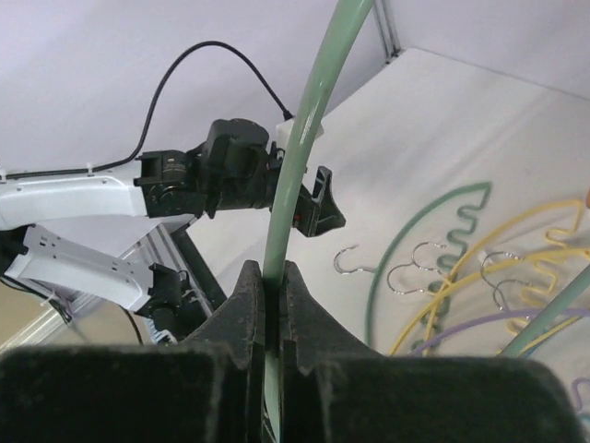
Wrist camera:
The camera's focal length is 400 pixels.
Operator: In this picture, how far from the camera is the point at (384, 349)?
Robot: 58 centimetres
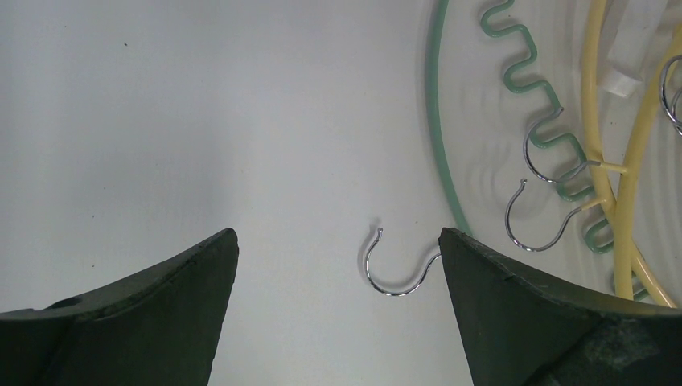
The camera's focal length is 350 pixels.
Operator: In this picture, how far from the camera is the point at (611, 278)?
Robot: 28 centimetres
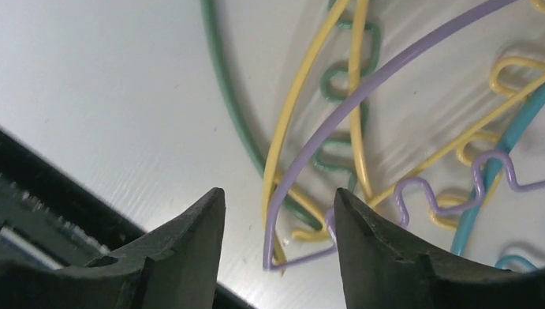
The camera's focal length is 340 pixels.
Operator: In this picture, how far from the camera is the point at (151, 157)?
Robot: 27 centimetres
